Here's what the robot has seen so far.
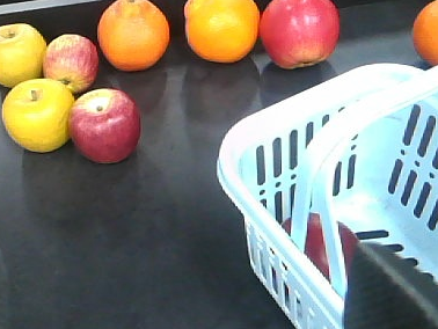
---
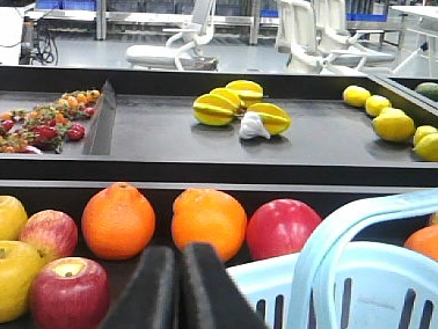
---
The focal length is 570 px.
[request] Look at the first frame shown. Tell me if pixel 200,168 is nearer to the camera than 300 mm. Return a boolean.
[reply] false
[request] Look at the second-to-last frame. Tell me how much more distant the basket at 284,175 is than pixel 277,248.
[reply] approx. 109 mm
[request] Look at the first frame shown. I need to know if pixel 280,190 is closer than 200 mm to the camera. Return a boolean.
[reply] false
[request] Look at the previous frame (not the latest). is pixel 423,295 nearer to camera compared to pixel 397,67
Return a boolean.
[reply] true
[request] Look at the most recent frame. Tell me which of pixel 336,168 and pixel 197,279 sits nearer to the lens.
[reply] pixel 197,279
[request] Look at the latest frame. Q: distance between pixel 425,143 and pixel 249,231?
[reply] approx. 567 mm
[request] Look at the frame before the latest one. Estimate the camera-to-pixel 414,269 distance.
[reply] approx. 107 mm
